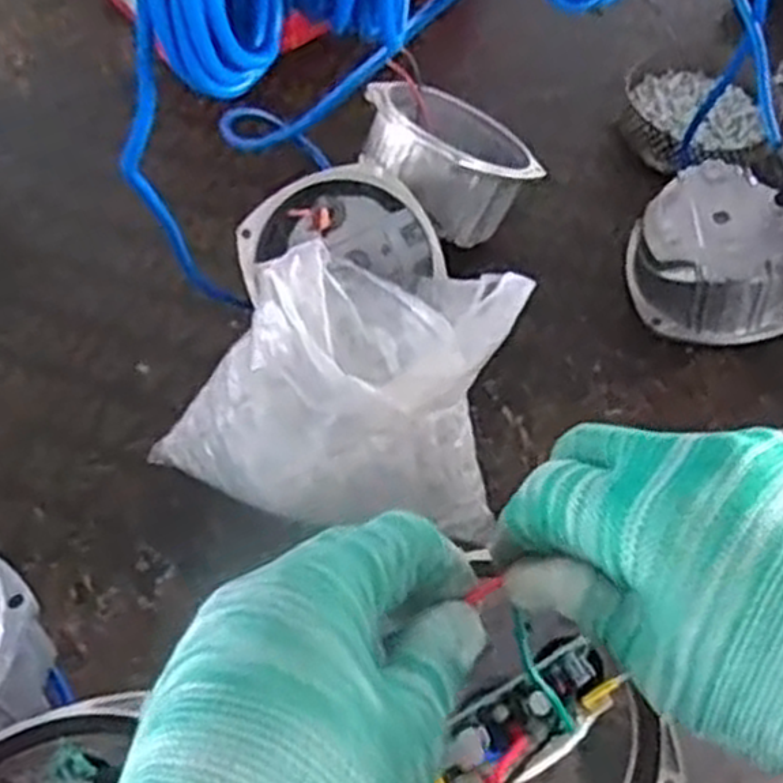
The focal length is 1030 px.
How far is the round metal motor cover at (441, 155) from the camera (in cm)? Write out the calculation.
Edges: (366, 85), (507, 211)
Physical size ≈ 14.9 cm
Apparent size = √((507 - 366)² + (211 - 85)²) = 189 px
Depth = focal length × physical size / apparent size = 1030 × 14.9 / 189 = 81.2 cm
